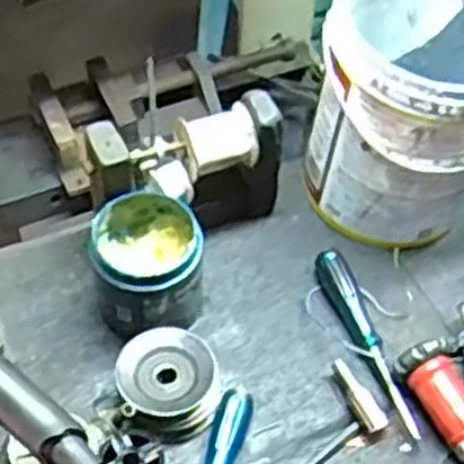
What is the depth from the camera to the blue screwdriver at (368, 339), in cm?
75.9
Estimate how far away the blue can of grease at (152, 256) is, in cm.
75.4
